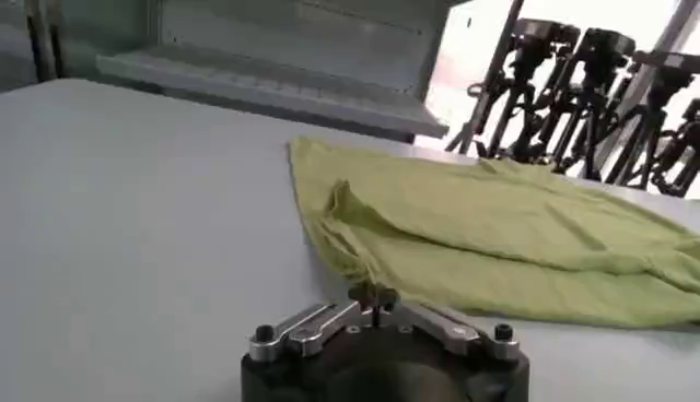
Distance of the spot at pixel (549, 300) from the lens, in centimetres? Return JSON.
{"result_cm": 27.2}

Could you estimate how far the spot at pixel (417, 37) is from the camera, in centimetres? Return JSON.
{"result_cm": 120.8}

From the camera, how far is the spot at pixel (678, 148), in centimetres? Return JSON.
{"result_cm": 121.6}

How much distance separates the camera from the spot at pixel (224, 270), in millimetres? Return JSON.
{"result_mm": 224}

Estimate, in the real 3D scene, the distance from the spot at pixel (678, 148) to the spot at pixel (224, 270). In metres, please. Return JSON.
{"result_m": 1.566}

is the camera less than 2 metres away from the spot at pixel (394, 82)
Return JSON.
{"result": true}

